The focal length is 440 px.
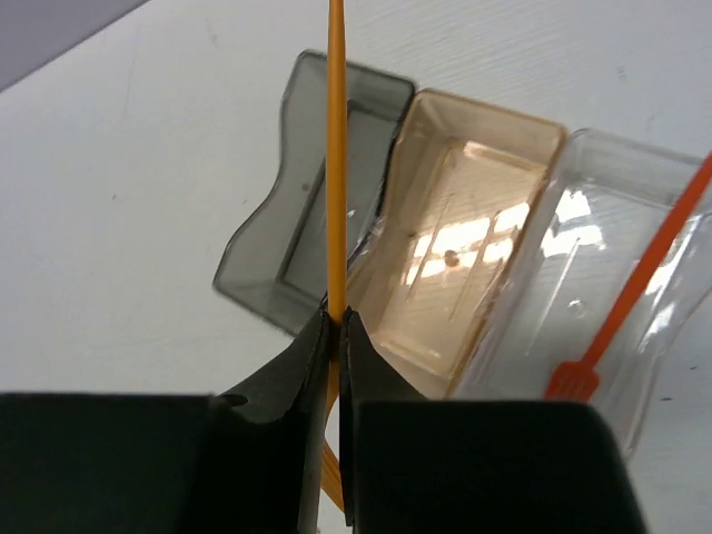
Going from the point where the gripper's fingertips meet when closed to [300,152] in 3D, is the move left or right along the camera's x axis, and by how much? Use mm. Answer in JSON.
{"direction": "left", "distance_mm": 37}

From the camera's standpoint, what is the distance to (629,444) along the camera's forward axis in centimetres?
24.7

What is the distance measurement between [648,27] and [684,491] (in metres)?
0.264

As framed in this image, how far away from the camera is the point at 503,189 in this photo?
0.280 metres

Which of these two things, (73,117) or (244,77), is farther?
(73,117)

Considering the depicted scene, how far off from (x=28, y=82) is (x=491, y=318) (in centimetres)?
54.9

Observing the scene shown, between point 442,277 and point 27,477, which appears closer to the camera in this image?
point 27,477

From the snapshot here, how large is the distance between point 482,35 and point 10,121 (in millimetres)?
518

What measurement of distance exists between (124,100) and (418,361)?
0.373 m

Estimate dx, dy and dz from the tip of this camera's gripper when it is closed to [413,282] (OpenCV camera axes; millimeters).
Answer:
(45, -11, 151)

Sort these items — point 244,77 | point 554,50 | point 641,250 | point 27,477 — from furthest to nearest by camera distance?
point 244,77 > point 554,50 > point 641,250 > point 27,477

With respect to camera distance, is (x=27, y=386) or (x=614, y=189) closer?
(x=614, y=189)

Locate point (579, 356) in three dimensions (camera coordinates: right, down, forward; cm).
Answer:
(13.3, 4.9, 25.8)

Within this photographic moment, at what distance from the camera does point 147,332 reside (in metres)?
0.396

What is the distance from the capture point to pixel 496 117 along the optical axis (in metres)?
0.254

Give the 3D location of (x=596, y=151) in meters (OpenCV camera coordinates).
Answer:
(0.144, -0.073, 0.259)

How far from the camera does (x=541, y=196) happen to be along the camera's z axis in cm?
27.0

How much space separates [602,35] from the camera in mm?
260

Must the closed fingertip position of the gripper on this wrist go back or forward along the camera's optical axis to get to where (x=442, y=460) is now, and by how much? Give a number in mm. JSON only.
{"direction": "back", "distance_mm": 118}

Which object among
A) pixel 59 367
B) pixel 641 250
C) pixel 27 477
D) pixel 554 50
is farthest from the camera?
pixel 59 367

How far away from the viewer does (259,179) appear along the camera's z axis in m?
0.354

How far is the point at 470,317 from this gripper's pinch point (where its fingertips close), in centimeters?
15.8

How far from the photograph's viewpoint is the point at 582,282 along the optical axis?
260 millimetres

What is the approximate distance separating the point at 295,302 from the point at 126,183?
21.9 cm

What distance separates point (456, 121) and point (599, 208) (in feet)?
0.331

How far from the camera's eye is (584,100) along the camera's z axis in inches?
10.36

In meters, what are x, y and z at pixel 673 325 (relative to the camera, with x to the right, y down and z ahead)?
(0.178, 0.029, 0.242)
